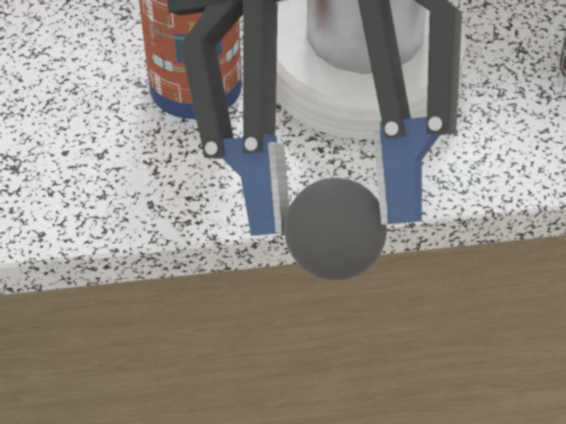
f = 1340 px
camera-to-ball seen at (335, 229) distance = 45 cm.
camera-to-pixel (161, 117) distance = 87 cm.
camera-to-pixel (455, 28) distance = 45 cm.
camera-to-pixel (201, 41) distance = 48 cm.
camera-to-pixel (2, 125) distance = 87 cm.
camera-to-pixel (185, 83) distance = 84 cm.
